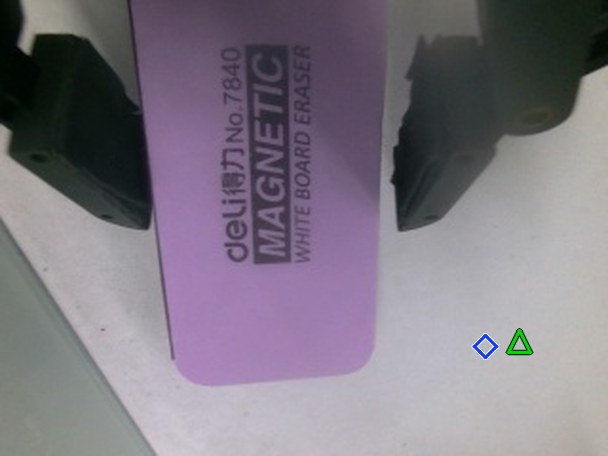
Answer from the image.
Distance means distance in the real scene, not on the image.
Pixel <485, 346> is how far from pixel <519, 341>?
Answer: My estimate is 1.3 centimeters.
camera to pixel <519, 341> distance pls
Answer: Around 14.4 centimeters.
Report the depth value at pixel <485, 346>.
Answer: 14.3 centimeters or so.
